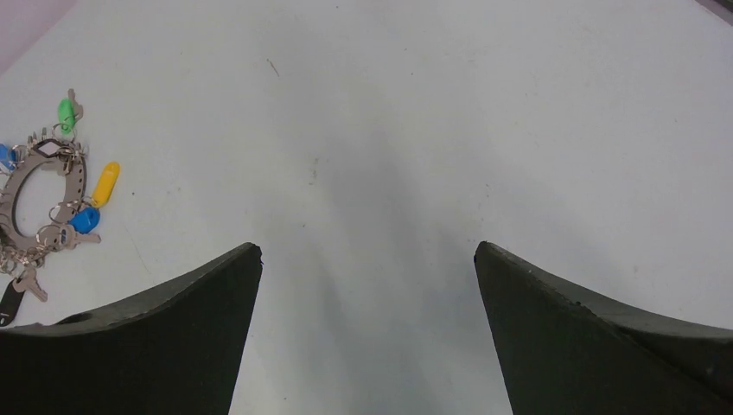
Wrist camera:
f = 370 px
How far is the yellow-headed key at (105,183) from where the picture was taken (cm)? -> about 36.6 centimetres
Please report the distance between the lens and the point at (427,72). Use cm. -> about 27.3 centimetres
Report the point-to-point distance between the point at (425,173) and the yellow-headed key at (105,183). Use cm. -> about 32.0 centimetres
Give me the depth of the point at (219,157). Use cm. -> about 32.4 centimetres
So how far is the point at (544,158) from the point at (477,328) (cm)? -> about 11.2 centimetres
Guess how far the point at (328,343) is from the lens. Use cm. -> about 25.1 centimetres
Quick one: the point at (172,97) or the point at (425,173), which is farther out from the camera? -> the point at (172,97)
